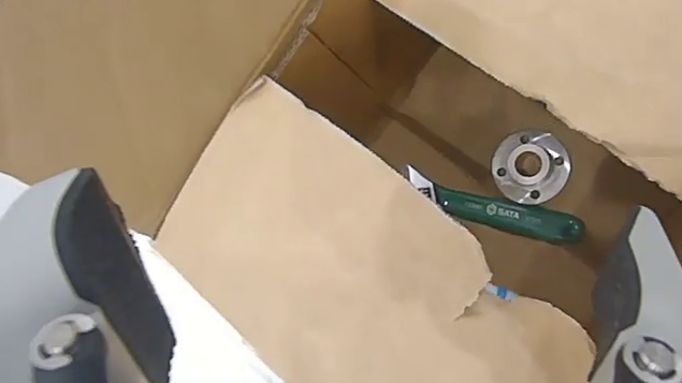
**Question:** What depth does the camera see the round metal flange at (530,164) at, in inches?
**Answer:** 15.2in

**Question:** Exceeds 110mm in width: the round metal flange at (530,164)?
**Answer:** no

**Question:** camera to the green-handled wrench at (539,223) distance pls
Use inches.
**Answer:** 14.4in

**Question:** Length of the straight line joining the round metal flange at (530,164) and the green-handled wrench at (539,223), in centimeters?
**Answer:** 4.7cm

